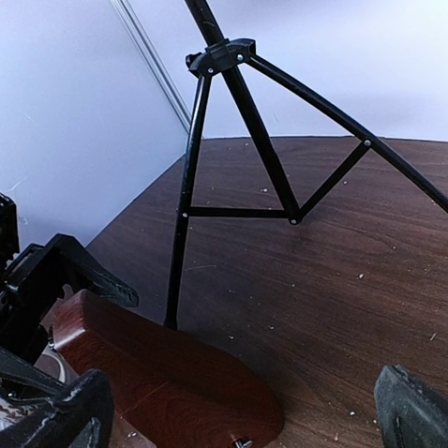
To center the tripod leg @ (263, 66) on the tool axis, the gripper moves 0.02 meters right and 0.11 meters up.
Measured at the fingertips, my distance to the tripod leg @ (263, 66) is 0.28 meters.
